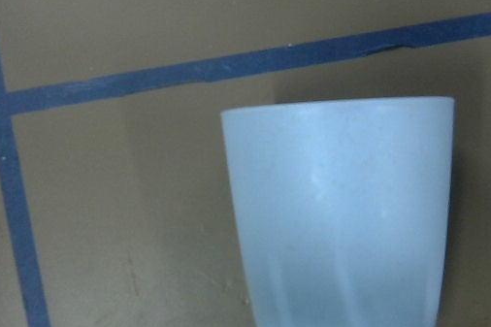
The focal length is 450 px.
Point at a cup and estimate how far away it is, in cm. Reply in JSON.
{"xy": [341, 182], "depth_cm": 12.7}
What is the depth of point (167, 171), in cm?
19.8
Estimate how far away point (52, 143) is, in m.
0.196
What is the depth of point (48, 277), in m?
0.200
